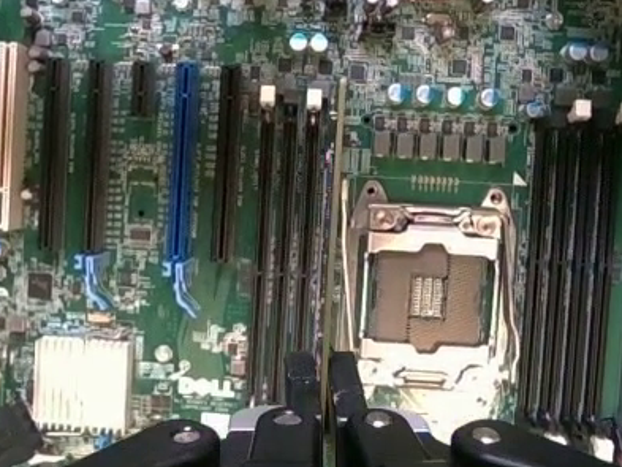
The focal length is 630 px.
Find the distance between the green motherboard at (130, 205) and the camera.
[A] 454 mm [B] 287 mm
[B] 287 mm
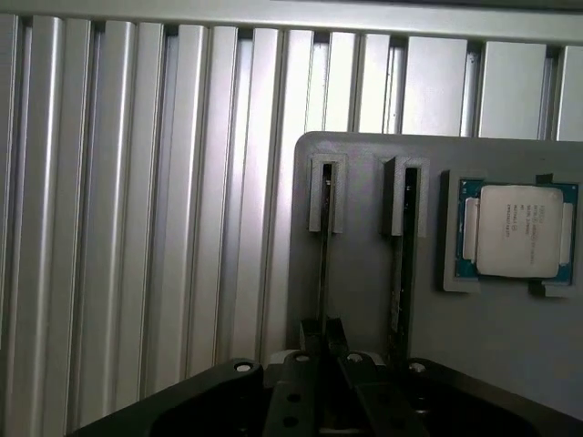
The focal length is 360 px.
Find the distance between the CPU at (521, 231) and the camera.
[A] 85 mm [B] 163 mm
[B] 163 mm
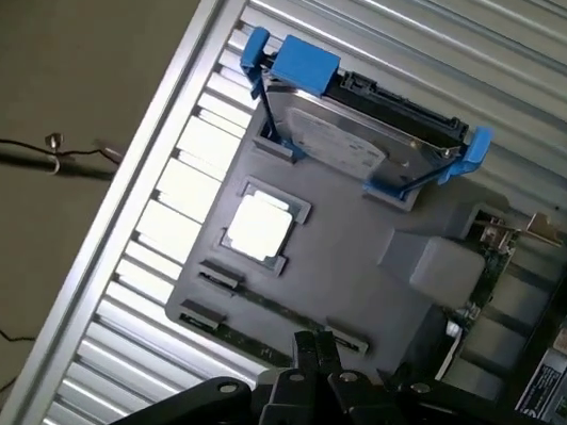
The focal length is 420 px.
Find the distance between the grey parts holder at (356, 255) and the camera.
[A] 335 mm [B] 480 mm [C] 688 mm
[A] 335 mm
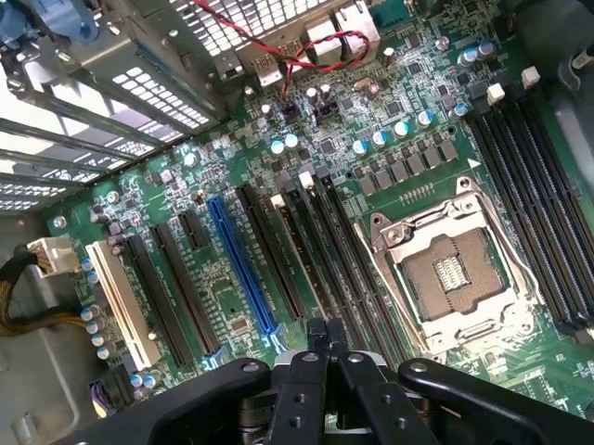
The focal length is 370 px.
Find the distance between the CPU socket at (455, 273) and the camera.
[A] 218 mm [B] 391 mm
[A] 218 mm
